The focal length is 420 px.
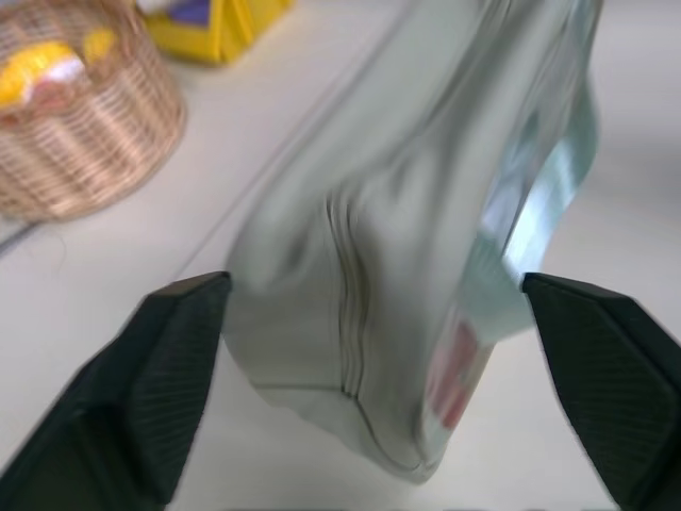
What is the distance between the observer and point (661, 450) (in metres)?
0.06

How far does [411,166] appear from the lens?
0.337ft

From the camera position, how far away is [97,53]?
0.37 m

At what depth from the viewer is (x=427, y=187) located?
9.9 cm

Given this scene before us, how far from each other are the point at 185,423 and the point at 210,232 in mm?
266

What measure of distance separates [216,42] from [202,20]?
3.3cm

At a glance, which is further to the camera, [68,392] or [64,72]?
[64,72]

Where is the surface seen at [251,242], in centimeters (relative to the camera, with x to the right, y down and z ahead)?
(-2.2, -0.4, 10.4)

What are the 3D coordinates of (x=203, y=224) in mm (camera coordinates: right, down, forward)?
(-108, -26, 330)

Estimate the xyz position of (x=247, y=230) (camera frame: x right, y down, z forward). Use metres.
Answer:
(-0.024, -0.007, 0.106)

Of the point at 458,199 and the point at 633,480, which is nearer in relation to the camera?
the point at 633,480

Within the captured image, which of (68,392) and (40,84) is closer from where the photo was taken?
(68,392)

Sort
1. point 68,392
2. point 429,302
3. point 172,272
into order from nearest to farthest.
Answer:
point 68,392 < point 429,302 < point 172,272

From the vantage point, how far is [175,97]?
383mm

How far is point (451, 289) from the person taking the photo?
9.3 cm

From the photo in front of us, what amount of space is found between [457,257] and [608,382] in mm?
38

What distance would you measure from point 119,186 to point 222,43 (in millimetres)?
187

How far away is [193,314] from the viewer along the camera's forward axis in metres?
0.08

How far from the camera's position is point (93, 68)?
297 millimetres

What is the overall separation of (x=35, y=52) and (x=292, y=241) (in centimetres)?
43.1

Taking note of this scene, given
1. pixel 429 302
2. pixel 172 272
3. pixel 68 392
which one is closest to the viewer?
pixel 68 392

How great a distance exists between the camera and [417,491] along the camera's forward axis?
0.643ft

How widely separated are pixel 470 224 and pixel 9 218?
0.42m
